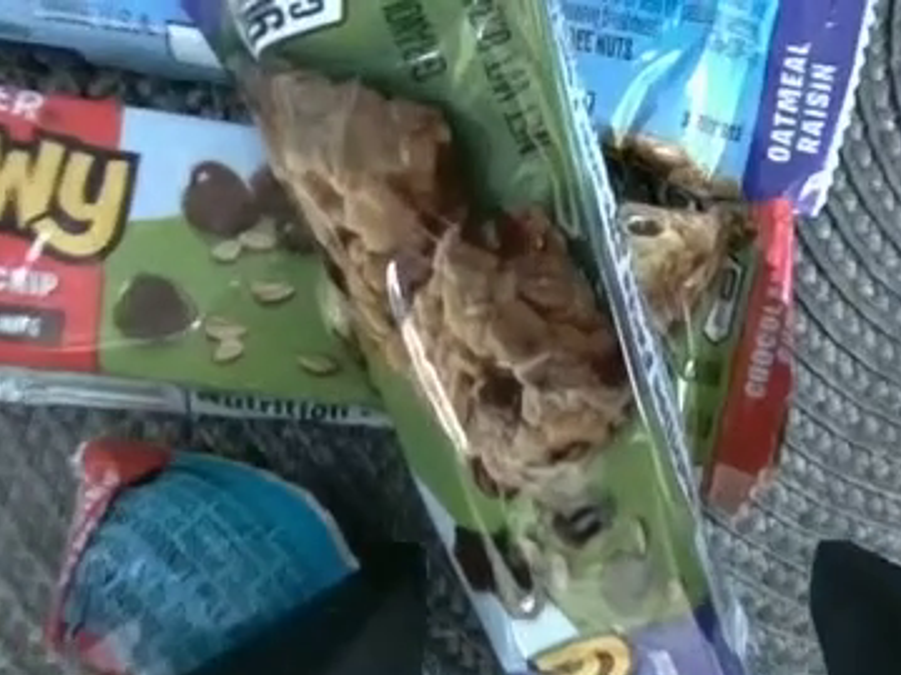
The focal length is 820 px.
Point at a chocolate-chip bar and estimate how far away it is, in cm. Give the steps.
Position in the image: (3, 239)
Endpoints: (54, 369), (81, 99)
Apparent size = sqrt((81 - 54)^2 + (369 - 99)^2) = 271 px
True size ≈ 2.6 cm
Depth = focal length * true size / apparent size = 820 * 2.6 / 271 = 7.9 cm
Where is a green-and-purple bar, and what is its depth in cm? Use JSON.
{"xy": [518, 427], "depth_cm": 8.0}
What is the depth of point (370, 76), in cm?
7.2
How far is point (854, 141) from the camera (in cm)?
11.2
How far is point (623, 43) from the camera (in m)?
0.09
